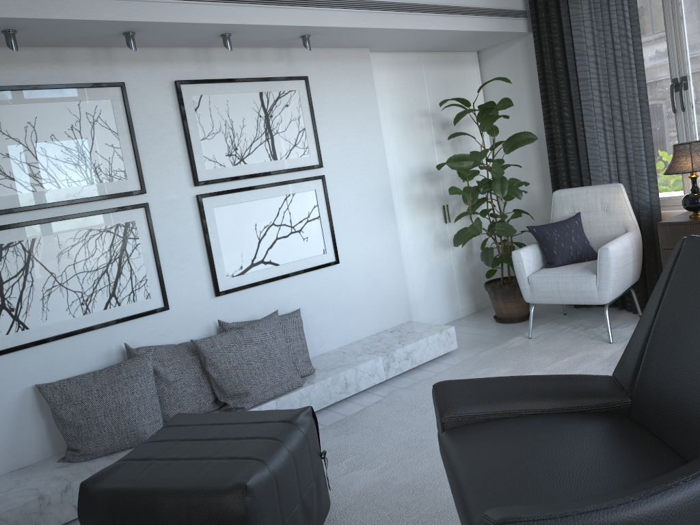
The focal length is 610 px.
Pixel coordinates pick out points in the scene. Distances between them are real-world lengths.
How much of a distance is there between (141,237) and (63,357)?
62cm

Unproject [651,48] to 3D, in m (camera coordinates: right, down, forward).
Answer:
(1.79, -1.12, 3.59)

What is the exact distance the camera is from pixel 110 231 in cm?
276

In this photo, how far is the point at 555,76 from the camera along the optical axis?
395 cm

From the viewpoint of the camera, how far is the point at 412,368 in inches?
135

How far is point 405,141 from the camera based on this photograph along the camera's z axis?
4056 mm

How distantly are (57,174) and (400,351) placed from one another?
192 centimetres

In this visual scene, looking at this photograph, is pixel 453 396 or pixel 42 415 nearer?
pixel 453 396

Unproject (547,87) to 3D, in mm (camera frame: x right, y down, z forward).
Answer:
(1312, -1005, 4029)

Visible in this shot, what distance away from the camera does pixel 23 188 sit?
2.54 m

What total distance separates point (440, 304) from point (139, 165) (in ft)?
7.46

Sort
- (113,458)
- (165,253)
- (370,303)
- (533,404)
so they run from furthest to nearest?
(370,303) > (165,253) > (113,458) > (533,404)

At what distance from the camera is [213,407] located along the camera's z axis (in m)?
2.80

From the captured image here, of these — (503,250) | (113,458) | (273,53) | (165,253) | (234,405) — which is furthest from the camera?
(503,250)

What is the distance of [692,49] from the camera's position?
3417mm

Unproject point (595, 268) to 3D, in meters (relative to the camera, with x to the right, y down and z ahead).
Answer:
(1.38, 0.17, 3.39)

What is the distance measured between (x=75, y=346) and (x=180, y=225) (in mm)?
730

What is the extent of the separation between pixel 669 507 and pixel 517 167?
3.53 metres

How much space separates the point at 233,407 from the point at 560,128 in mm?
2721

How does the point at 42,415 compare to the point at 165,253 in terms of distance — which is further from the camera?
the point at 165,253

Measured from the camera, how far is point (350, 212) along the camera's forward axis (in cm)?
362

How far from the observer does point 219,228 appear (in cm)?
308
